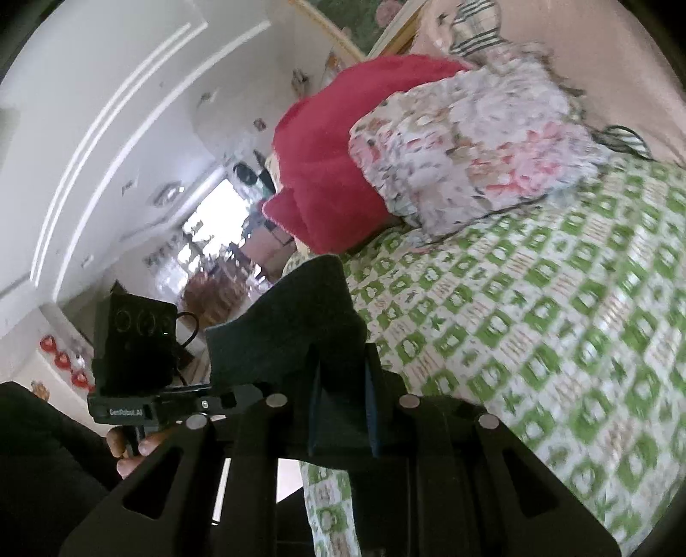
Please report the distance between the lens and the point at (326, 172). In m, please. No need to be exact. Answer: 0.5
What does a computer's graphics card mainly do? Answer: It mainly produces the images that are shown on the screen.
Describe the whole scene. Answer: The view is tilted and shows a room with white walls and a bright area in the background. On the right is a surface covered in green and white patterned fabric, with a red cushion and a floral one on it. Black gripper parts fill the bottom of the view, and a hand is visible at the lower left.
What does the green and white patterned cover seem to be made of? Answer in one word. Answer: Fabric
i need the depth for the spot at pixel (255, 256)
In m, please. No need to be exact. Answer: 2.7
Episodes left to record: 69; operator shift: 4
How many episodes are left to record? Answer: There are 69 episodes left to record.
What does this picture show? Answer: It shows a tilted view of a room with cushions on a green and white patterned cover, seen past a black gripper.
